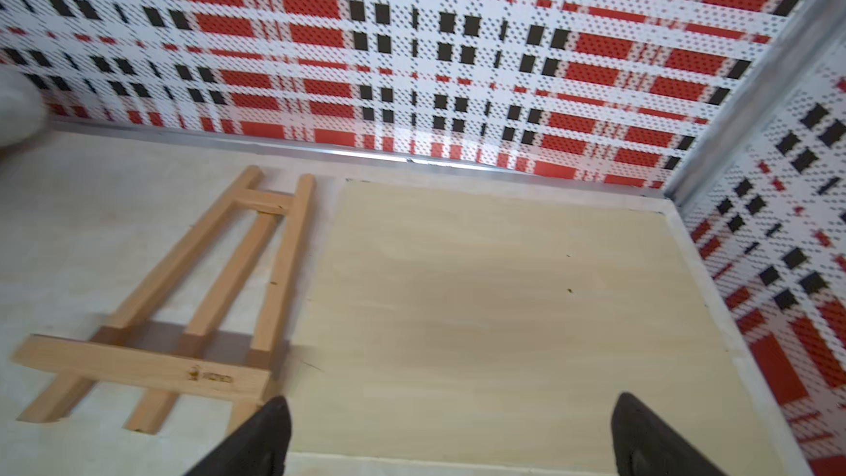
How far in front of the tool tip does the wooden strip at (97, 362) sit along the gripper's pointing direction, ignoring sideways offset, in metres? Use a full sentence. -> The gripper's remaining advance to be level with the wooden strip at (97, 362) is 0.114 metres.
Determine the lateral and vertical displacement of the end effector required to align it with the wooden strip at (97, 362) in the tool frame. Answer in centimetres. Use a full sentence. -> The in-plane displacement from the gripper axis to the wooden strip at (97, 362) amounts to 26.4 centimetres left and 10.3 centimetres down.
